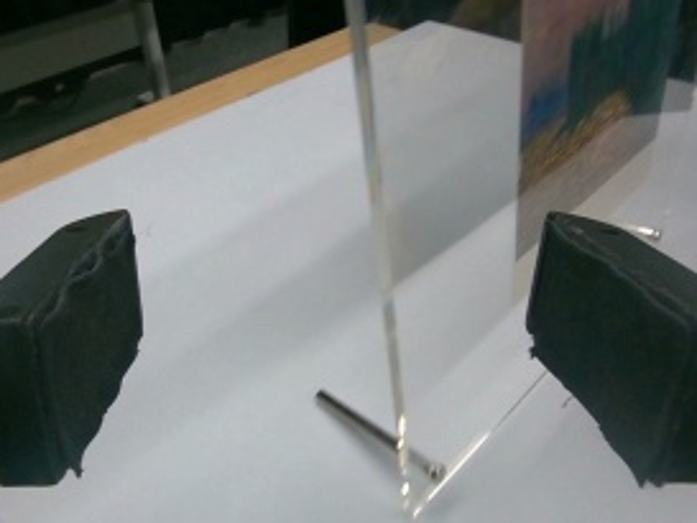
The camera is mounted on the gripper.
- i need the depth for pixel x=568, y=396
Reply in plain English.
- About 273 mm.
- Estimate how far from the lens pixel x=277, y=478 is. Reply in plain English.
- Pixel x=277, y=478 sits about 234 mm away.
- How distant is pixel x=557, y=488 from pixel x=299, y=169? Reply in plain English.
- 285 mm
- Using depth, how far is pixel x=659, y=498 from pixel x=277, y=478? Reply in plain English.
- approx 158 mm
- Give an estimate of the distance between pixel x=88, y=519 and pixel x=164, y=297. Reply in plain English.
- About 132 mm, straight-line.
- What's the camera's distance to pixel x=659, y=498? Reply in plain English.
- I'd say 235 mm.
